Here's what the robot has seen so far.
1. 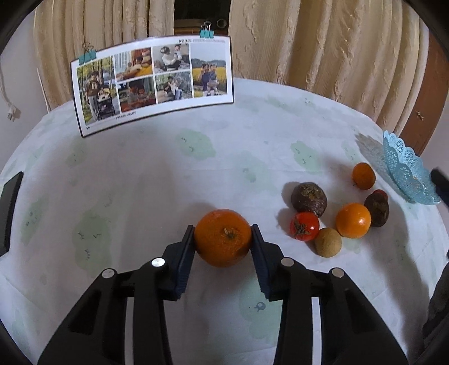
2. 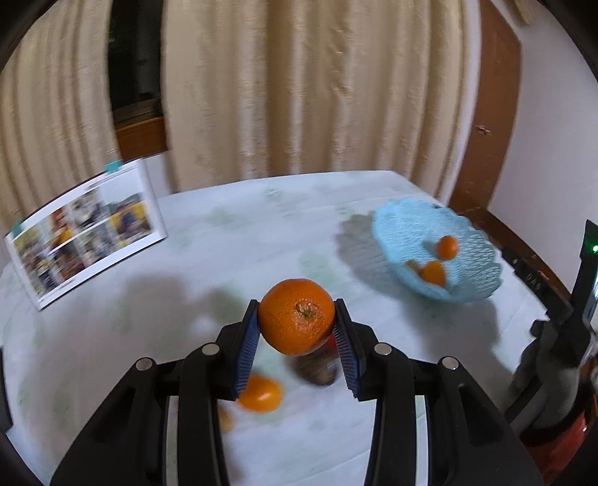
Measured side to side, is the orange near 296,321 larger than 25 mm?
yep
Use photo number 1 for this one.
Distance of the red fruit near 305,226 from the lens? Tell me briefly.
The red fruit near 305,226 lies at roughly 127 mm from the camera.
